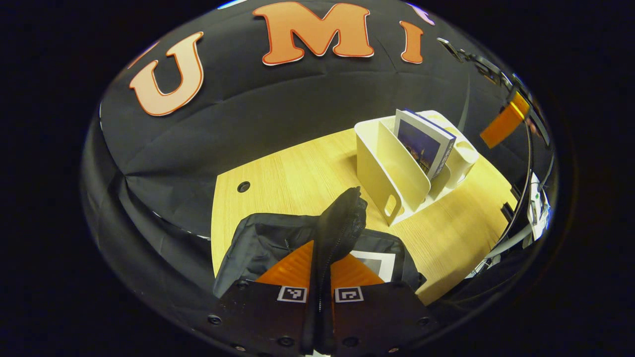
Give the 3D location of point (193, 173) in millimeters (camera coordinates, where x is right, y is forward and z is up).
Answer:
(-573, 575, 52)

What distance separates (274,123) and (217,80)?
28.5 cm

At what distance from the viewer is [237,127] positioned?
1.602 feet

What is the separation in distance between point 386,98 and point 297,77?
1.335 ft

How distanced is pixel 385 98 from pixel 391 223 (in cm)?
58.1

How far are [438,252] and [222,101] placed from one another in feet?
2.625

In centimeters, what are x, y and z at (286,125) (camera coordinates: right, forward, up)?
(-11.2, 55.5, 24.8)

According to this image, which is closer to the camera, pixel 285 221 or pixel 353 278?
pixel 353 278

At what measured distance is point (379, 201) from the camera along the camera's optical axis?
0.379 metres

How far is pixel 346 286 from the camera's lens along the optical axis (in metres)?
0.072

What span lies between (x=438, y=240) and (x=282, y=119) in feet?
2.176

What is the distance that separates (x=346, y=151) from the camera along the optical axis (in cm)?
58.9

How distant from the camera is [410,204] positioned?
384mm

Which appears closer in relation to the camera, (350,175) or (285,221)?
(285,221)

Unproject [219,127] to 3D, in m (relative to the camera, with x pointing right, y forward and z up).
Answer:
(-0.349, 0.459, 0.226)

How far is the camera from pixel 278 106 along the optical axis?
47.4 centimetres

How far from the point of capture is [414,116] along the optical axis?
0.928 ft

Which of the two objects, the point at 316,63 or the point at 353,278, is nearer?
the point at 353,278

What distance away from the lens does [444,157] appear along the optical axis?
0.830 feet

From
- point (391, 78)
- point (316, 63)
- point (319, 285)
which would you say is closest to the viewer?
point (319, 285)

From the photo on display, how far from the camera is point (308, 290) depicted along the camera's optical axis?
0.214ft

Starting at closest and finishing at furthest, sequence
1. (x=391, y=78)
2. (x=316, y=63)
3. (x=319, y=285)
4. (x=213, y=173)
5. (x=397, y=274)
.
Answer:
1. (x=319, y=285)
2. (x=397, y=274)
3. (x=316, y=63)
4. (x=391, y=78)
5. (x=213, y=173)

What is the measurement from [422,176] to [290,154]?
49.8 cm
